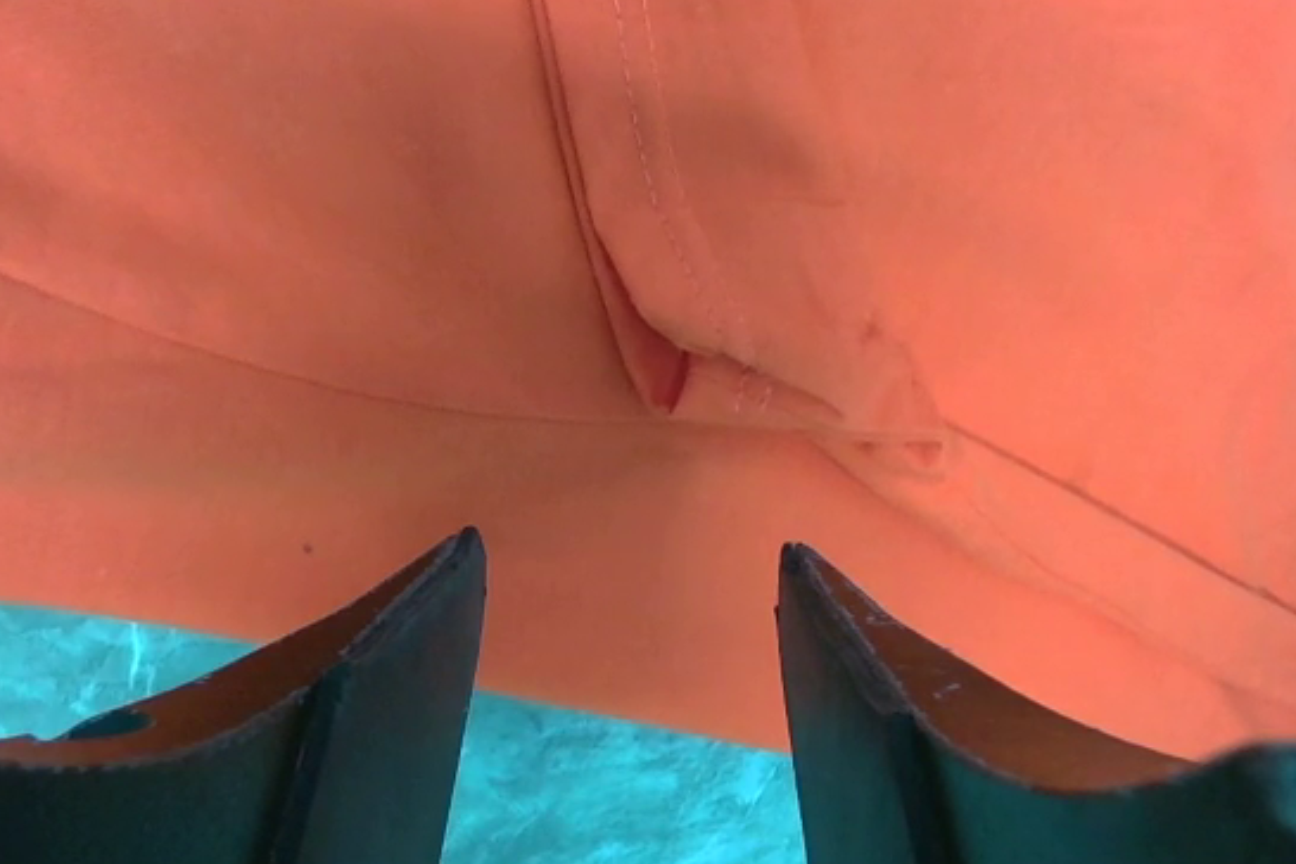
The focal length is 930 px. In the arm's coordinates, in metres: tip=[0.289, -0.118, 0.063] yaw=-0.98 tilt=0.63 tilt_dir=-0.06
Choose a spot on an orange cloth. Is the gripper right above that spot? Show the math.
Orange cloth: at (950, 231)
Spot straight below the gripper: (534, 442)
Gap right in the picture: about 0.100 m
Gap up in the picture: about 0.039 m
Picture right, in the arm's axes = (cos(yaw), sin(yaw)) = (cos(-0.98), sin(-0.98)) = (0.557, -0.830)
Picture up, in the arm's axes = (-sin(yaw), cos(yaw)) = (0.830, 0.557)
Move = gap right * picture right + gap up * picture up = 0.100 * (0.557, -0.830) + 0.039 * (0.830, 0.557) = (0.088, -0.061) m
Goal = tip + move = (0.289, -0.118) + (0.088, -0.061) = (0.377, -0.179) m
Distance to move = sqrt(0.088^2 + (-0.061)^2) = 0.107 m
Lined up (within 0.02 m)? 0.107 >= 0.02, so no
